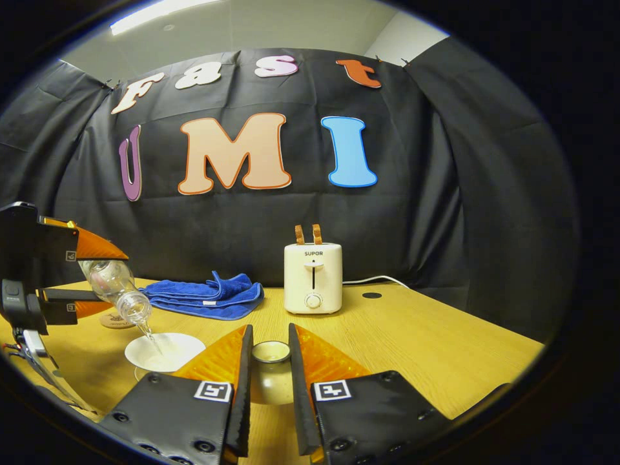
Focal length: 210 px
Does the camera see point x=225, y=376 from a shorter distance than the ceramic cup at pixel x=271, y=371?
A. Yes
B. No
A.
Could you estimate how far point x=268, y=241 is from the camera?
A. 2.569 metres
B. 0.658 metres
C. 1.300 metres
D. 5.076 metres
B.
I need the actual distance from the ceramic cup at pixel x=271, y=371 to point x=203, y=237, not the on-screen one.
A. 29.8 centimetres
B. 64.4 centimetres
B.
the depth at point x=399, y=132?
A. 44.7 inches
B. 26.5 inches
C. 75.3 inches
B.
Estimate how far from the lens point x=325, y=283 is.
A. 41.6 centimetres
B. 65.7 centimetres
A.
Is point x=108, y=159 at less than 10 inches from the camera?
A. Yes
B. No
B.
